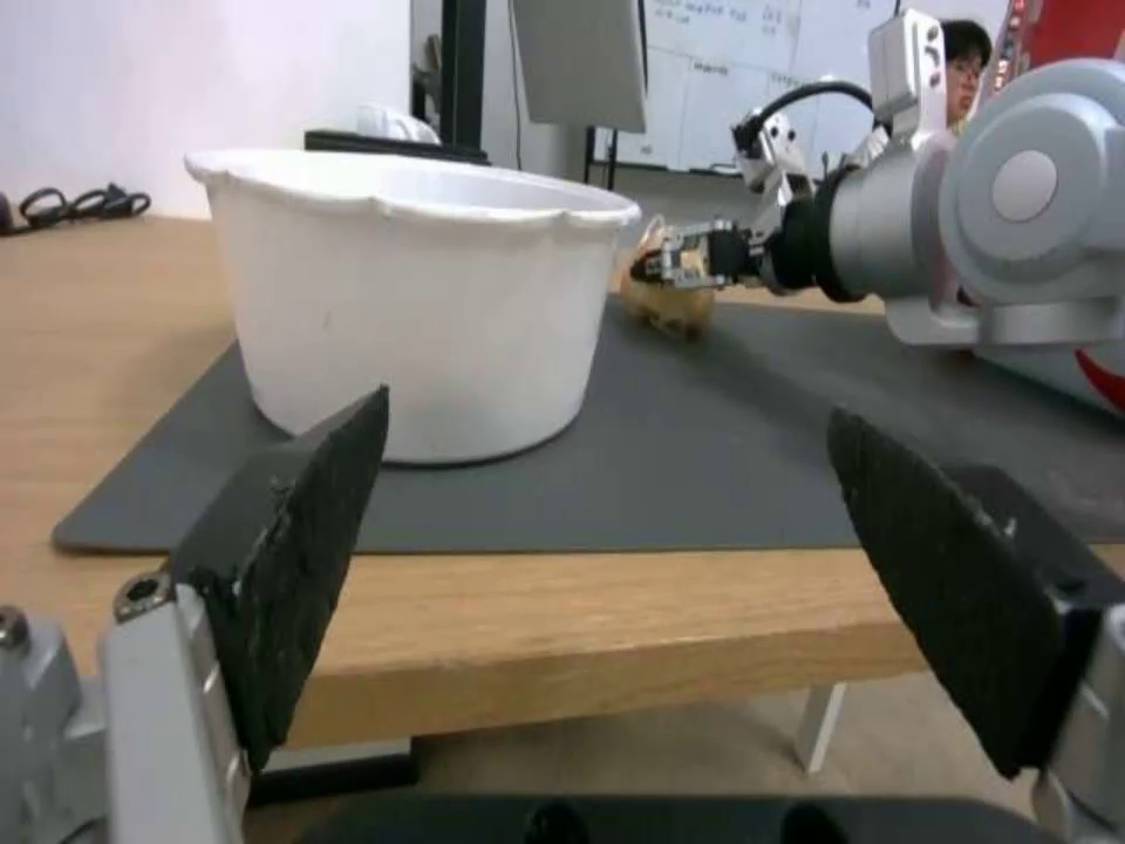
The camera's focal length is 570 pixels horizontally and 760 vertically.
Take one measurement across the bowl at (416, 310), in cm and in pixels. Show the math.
Actual size: about 18.3 cm
Opposite edges: (229, 286), (598, 335)
Size in the image = sqrt((598 - 229)^2 + (335 - 286)^2) = 372 px
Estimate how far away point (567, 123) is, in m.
1.946
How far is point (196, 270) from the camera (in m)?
0.534
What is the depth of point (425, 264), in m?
0.235
